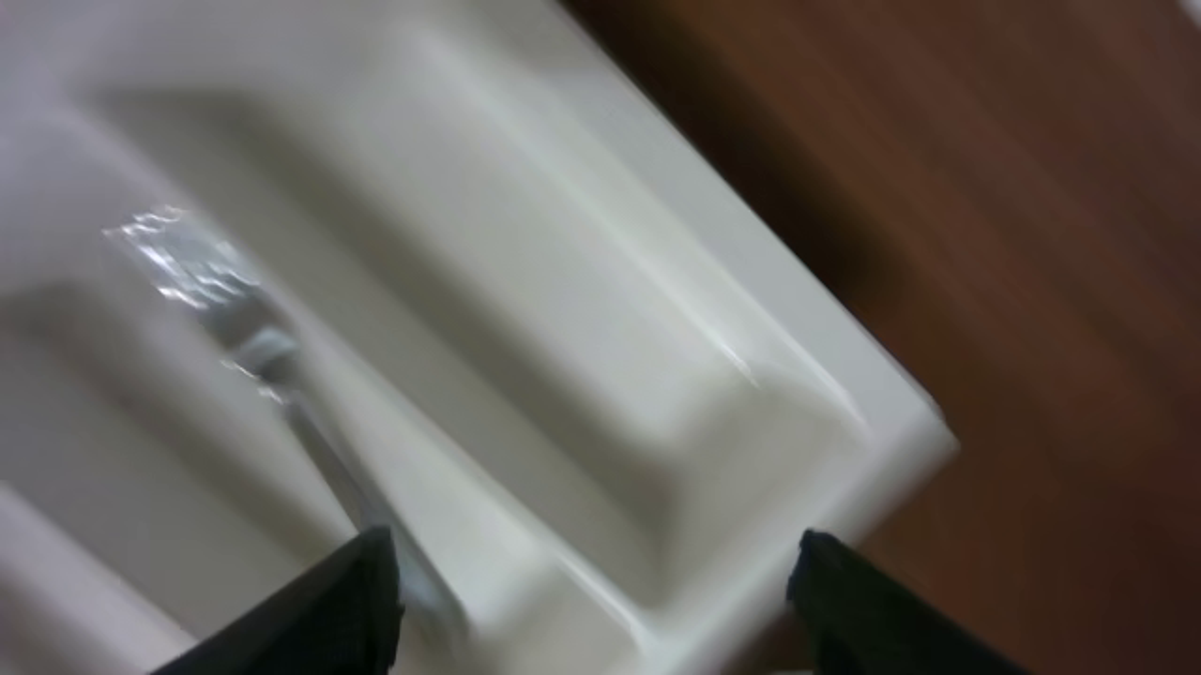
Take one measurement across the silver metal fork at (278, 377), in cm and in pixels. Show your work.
Physical size ~ 19.0 cm
Edge pixels: (148, 212), (460, 606)
Size in pixels = sqrt((460 - 148)**2 + (606 - 212)**2) = 503 px
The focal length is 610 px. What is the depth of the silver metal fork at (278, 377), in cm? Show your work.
Distance = focal length * physical size / size in pixels = 610 * 19.0 / 503 = 23.0 cm
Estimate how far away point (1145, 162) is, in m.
0.248
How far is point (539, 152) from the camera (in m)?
0.230
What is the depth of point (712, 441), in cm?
23.4
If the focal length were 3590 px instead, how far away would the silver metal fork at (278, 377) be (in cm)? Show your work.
Distance = focal length * physical size / size in pixels = 3590 * 19.0 / 503 = 135.6 cm
